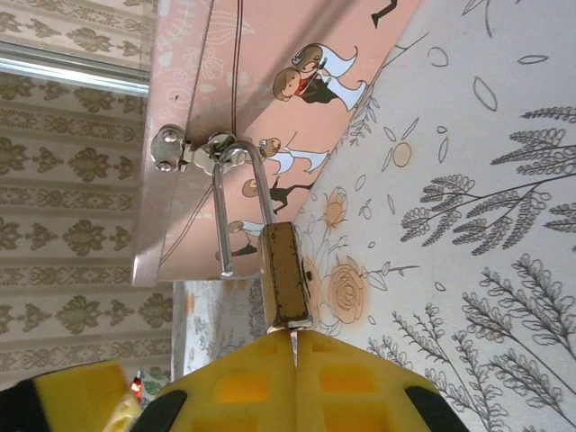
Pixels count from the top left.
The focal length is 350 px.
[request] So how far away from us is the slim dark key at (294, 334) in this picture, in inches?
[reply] 3.4
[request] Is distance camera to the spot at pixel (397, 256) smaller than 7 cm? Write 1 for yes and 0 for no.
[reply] 0
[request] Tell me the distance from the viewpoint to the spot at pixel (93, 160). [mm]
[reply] 681
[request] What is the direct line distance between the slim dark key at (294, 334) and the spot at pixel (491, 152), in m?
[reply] 0.073
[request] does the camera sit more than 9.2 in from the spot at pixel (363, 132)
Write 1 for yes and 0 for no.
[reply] 0
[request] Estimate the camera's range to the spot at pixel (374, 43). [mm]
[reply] 133
